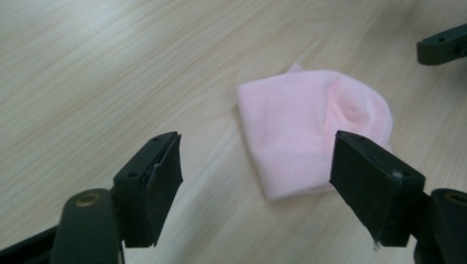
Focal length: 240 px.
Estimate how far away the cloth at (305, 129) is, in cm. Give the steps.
Actual span ~ 10.4 cm
Opposite edges: (249, 150), (385, 101)
Apparent span = sqrt((385 - 249)**2 + (150 - 101)**2) = 145 px
Distance = focal length * actual span / apparent span = 240 * 10.4 / 145 = 17.2 cm
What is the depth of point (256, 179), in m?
0.163
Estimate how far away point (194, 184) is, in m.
0.158
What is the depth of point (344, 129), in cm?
16.9
